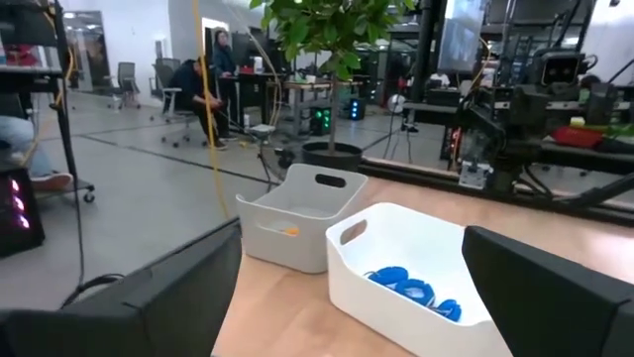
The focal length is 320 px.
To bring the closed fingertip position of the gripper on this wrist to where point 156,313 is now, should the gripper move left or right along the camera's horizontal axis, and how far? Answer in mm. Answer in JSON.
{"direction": "left", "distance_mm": 42}

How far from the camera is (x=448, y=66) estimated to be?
3.593 feet

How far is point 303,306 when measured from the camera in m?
0.333

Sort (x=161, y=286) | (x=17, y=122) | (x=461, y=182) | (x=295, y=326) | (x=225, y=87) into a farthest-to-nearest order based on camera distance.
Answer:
(x=225, y=87) → (x=17, y=122) → (x=461, y=182) → (x=295, y=326) → (x=161, y=286)

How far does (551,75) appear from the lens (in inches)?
20.06

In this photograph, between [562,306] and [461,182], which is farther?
[461,182]

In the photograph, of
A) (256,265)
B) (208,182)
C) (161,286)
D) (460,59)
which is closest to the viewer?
(161,286)

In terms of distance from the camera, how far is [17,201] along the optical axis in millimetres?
1674

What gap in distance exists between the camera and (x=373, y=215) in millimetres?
385

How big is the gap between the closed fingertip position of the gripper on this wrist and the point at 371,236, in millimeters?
292

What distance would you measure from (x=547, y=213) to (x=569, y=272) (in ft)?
2.197

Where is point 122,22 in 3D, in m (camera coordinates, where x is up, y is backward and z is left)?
(2.300, -4.573, 2.844)

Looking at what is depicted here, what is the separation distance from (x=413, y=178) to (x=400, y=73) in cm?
370.7

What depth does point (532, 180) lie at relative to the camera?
2.229ft

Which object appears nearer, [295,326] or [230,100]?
[295,326]

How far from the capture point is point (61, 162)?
110.26 inches

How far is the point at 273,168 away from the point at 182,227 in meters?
1.054

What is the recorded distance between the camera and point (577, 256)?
18.45 inches

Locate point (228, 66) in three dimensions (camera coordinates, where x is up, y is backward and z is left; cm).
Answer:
(136.0, -378.1, 108.0)

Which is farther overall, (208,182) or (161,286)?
(208,182)

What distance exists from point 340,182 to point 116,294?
480 mm

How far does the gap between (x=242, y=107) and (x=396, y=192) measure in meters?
3.757

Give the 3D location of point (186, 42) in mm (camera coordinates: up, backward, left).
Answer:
(2089, -4759, 1986)

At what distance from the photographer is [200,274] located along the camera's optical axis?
7.9 cm

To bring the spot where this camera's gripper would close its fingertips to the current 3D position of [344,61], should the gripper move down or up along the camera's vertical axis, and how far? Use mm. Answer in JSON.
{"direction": "up", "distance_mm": 219}

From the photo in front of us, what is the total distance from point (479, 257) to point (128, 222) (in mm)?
2359

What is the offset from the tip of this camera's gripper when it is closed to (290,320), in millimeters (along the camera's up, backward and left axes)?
(-117, -204, 39)
